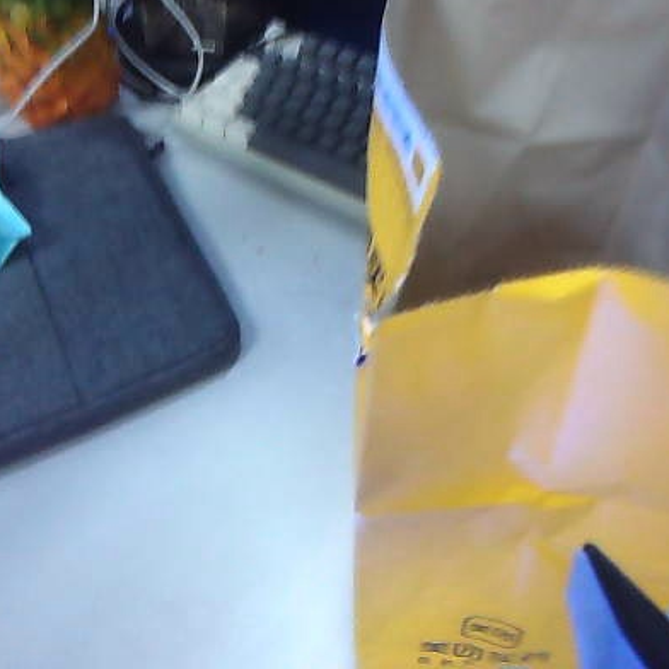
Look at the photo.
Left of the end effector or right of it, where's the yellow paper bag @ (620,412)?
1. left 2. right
2
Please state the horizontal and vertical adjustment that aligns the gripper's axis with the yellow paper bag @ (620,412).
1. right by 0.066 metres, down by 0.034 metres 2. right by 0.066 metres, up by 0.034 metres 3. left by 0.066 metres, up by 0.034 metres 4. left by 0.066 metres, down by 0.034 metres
1
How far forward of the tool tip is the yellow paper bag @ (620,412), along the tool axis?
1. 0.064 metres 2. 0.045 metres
1
